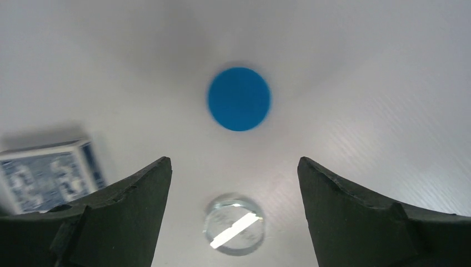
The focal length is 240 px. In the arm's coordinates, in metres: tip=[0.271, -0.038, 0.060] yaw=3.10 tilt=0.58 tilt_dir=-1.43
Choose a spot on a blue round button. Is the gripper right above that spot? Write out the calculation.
Blue round button: pixel (239, 99)
Spot straight below the gripper: (242, 133)
Error right in the image: about -0.003 m
Error up in the image: about 0.028 m
Image right, in the arm's axes = (cos(yaw), sin(yaw)) = (cos(3.10), sin(3.10)) = (-0.999, 0.042)
Image up, in the arm's axes = (-sin(yaw), cos(yaw)) = (-0.042, -0.999)
Move = error right * image right + error up * image up = -0.003 * (-0.999, 0.042) + 0.028 * (-0.042, -0.999) = (0.002, -0.028) m
New position = tip + move = (0.271, -0.038) + (0.002, -0.028) = (0.273, -0.066) m
Distance to move = sqrt(0.002^2 + (-0.028)^2) = 0.028 m
Lined up (within 0.02 m)? 0.028 >= 0.02, so no
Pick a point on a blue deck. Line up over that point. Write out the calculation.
Blue deck: pixel (47, 175)
Spot straight below the gripper: (242, 133)
Error right in the image: about -0.174 m
Error up in the image: about -0.039 m
Image right, in the arm's axes = (cos(yaw), sin(yaw)) = (cos(3.10), sin(3.10)) = (-0.999, 0.042)
Image up, in the arm's axes = (-sin(yaw), cos(yaw)) = (-0.042, -0.999)
Move = error right * image right + error up * image up = -0.174 * (-0.999, 0.042) + (-0.039) * (-0.042, -0.999) = (0.175, 0.032) m
New position = tip + move = (0.271, -0.038) + (0.175, 0.032) = (0.446, -0.006) m
Distance to move = sqrt(0.175^2 + 0.032^2) = 0.178 m
Lined up to begin with (within 0.02 m)? 0.178 >= 0.02, so no
